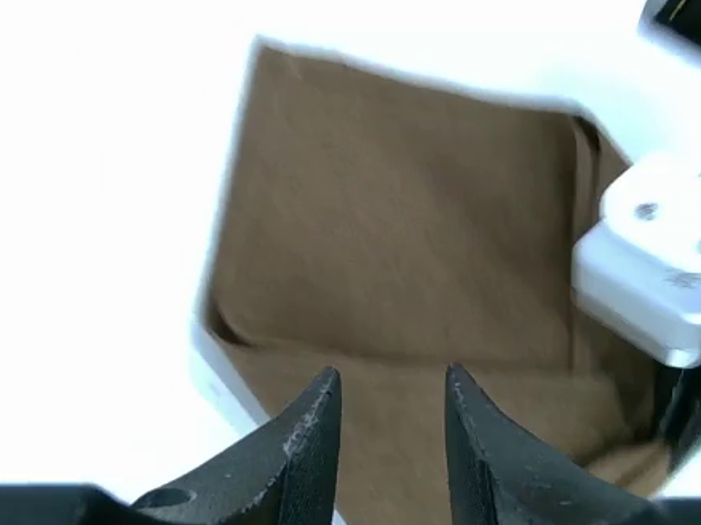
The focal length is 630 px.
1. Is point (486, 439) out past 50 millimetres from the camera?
yes
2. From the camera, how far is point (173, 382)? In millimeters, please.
272 millimetres
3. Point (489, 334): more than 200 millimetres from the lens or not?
yes
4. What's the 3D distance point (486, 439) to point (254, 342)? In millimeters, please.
198 millimetres
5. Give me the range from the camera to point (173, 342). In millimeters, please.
279 millimetres
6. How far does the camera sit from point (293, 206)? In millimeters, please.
316 millimetres
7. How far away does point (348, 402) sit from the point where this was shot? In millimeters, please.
277 millimetres
